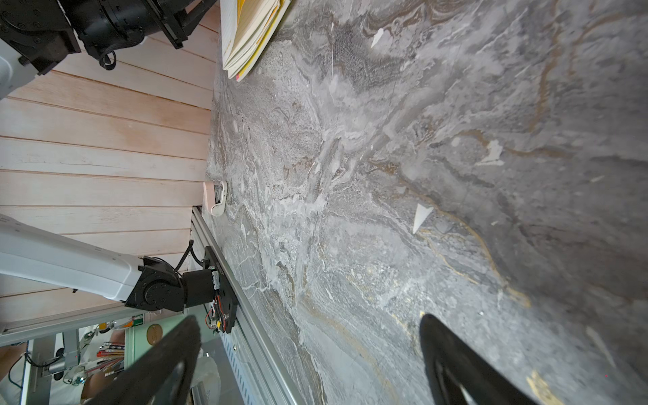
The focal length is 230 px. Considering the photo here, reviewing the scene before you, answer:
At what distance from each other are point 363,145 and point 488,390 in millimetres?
154

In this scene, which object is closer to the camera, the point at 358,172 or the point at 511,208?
the point at 511,208

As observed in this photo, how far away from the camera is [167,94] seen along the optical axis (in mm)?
572

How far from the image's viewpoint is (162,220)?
659 millimetres

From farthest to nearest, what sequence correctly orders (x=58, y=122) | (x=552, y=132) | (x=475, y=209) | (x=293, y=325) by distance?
(x=58, y=122)
(x=293, y=325)
(x=475, y=209)
(x=552, y=132)

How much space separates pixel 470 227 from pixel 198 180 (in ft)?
2.297

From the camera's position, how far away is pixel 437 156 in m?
0.141

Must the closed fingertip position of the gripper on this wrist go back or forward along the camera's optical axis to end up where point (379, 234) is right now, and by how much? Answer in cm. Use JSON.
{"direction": "forward", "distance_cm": 7.8}

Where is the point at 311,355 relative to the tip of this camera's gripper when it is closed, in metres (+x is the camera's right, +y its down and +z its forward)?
(-0.001, 0.102, 0.141)

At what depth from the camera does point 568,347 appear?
0.319ft

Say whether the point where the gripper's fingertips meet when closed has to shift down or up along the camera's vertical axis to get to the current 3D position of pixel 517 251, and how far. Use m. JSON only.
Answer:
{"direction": "up", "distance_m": 0.027}

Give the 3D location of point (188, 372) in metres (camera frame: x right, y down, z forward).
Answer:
(-0.046, 0.061, 0.085)

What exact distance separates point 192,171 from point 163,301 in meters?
0.390

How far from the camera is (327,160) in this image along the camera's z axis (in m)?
0.220

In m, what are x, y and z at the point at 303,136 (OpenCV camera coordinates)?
(-0.009, -0.065, 0.253)

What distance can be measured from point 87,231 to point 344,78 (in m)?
0.720

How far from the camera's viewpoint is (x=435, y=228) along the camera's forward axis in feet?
0.462

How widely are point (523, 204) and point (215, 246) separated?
514mm

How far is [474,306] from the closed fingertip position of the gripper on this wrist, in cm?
9.4

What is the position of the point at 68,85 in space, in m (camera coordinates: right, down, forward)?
(-0.512, -0.224, 0.476)

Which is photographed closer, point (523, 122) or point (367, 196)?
point (523, 122)

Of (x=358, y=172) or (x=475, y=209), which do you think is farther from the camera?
(x=358, y=172)

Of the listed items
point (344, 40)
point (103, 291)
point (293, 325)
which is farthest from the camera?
point (103, 291)

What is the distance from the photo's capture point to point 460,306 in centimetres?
12.9

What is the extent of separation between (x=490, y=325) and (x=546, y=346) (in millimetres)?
20

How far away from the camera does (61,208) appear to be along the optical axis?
529 millimetres

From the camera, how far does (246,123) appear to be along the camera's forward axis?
1.257 feet
